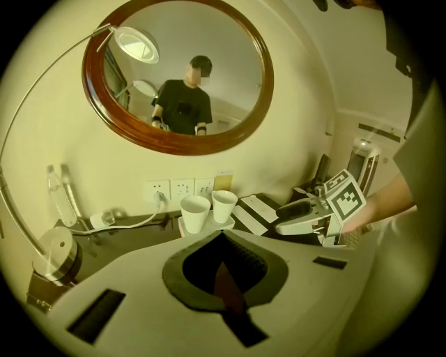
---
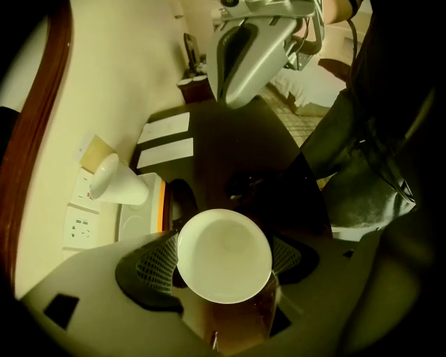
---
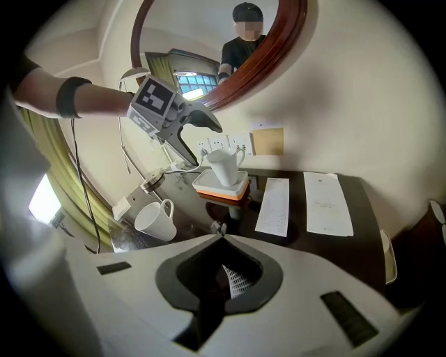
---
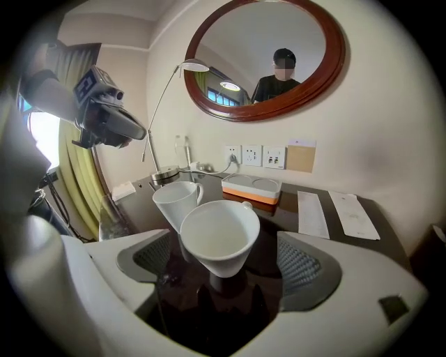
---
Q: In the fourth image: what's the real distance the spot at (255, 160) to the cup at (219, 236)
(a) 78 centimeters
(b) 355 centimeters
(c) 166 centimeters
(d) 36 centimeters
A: (d) 36 centimeters
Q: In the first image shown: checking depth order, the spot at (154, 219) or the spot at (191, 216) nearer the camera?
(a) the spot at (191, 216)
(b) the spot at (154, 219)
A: (a) the spot at (191, 216)
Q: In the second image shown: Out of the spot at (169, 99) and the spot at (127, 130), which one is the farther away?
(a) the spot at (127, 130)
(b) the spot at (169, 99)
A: (b) the spot at (169, 99)
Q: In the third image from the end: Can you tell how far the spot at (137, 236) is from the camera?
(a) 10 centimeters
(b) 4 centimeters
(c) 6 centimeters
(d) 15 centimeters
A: (d) 15 centimeters
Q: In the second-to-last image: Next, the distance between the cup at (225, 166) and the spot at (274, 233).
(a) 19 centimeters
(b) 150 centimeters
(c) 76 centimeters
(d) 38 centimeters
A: (a) 19 centimeters
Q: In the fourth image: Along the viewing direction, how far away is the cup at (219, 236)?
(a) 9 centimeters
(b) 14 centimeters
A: (b) 14 centimeters
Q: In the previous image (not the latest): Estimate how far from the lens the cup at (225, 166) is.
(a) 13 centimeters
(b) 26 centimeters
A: (b) 26 centimeters
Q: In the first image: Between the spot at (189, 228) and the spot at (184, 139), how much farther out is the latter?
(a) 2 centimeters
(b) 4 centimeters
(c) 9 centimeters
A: (b) 4 centimeters
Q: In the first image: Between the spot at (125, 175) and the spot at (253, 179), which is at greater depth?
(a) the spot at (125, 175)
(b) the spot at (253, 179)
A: (b) the spot at (253, 179)
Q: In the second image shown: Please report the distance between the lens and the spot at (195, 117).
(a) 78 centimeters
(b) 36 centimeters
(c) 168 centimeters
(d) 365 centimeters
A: (b) 36 centimeters
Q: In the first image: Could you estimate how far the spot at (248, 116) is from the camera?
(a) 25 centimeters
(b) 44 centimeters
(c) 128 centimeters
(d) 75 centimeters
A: (b) 44 centimeters
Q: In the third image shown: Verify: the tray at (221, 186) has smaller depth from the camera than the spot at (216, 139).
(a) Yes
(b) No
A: (a) Yes
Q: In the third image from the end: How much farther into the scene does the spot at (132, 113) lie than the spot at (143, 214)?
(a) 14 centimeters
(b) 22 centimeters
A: (a) 14 centimeters
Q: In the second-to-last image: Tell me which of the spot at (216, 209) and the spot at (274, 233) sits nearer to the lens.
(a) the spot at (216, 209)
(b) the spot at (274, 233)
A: (b) the spot at (274, 233)
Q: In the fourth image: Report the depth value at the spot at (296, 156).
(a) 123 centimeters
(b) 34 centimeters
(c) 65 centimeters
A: (b) 34 centimeters
